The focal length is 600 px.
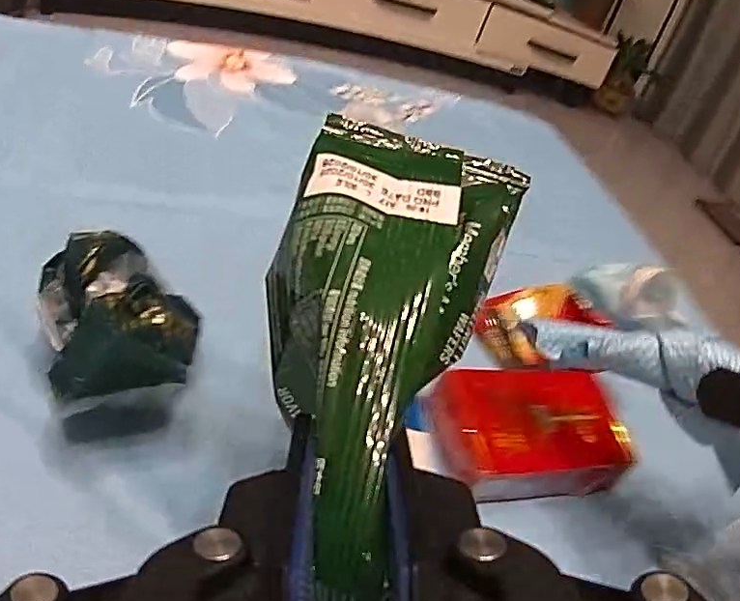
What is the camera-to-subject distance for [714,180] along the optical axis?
228.7 centimetres

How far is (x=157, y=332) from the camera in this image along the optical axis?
19.6cm

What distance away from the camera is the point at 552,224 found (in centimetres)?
44.7

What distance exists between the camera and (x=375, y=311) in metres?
0.117

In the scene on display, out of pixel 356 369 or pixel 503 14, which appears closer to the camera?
pixel 356 369

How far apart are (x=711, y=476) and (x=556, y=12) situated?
2162mm

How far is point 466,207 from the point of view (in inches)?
5.36

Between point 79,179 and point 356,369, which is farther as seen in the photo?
point 79,179

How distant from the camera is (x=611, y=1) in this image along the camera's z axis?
82.18 inches

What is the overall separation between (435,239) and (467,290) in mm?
13

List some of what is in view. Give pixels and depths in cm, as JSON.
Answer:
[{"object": "glossy green wrapper", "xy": [388, 320], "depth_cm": 11.7}]

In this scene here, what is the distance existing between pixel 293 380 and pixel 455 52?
204.0 cm

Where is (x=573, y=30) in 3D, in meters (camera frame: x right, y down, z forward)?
(0.771, -1.001, 1.970)

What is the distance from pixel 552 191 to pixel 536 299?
0.212 meters

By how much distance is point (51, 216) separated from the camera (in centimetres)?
27.7

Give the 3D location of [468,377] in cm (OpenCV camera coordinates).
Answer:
(4.3, 3.4, 26.0)

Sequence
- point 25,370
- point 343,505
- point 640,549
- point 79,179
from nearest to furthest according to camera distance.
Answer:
point 343,505 < point 25,370 < point 640,549 < point 79,179

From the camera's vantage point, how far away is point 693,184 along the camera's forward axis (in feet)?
7.167
